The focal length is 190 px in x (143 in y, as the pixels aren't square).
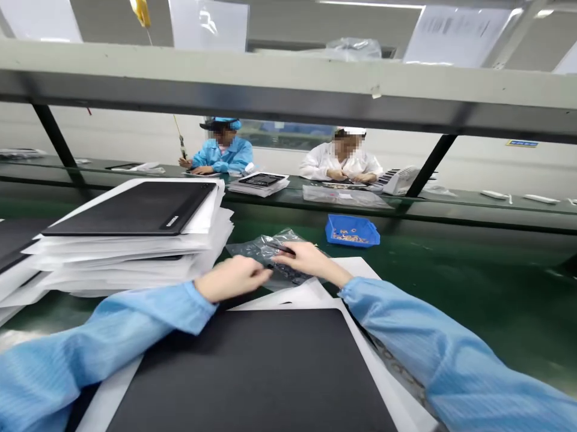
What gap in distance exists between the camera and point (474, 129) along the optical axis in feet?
2.913

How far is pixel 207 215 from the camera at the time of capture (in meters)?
0.279

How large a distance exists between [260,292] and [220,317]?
3.07 inches

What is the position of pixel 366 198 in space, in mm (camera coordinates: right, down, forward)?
(391, -123, 995)

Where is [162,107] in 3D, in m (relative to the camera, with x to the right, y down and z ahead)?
(-0.550, -0.626, 0.756)

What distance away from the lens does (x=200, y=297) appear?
0.666 ft

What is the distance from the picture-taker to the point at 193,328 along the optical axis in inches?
7.24

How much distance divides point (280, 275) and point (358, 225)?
13.57 inches

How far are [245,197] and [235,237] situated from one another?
1.362 feet

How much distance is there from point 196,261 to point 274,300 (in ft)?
0.476

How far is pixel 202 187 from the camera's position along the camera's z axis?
376 millimetres

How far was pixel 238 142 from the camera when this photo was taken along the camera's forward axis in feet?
4.491

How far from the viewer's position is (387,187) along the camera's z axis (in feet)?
3.687

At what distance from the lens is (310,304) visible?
0.926 feet

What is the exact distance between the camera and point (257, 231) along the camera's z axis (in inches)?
21.81

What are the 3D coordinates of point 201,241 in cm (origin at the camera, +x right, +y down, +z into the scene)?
(-12.2, 4.8, 25.1)
